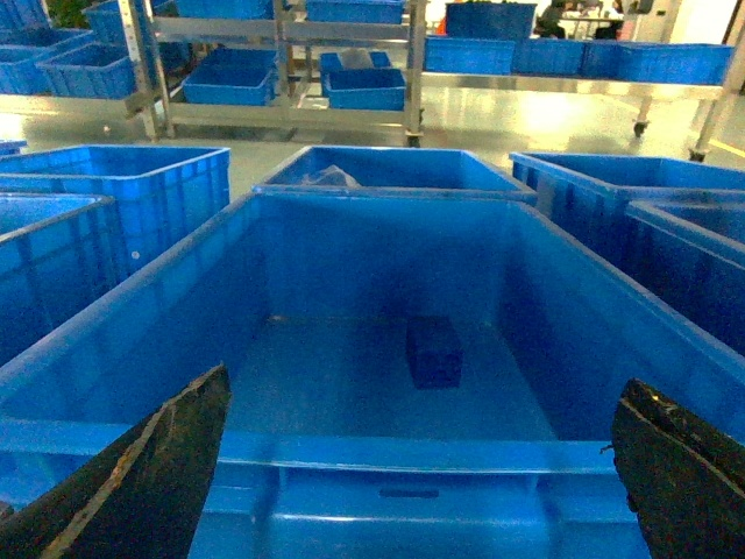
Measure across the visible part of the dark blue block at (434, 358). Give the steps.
Actual span ~ 7.3 cm
Endpoints: (434, 317), (434, 388)
Span in the image = 388 - 317 = 71 px
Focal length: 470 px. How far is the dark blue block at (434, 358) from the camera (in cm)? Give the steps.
Depth = focal length * actual span / span in the image = 470 * 7.3 / 71 = 48.3 cm
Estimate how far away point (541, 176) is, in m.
0.847
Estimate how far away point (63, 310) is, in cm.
43.6
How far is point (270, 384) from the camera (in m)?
0.471
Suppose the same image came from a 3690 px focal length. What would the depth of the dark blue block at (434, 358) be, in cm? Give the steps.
Depth = focal length * actual span / span in the image = 3690 * 7.3 / 71 = 379.4 cm
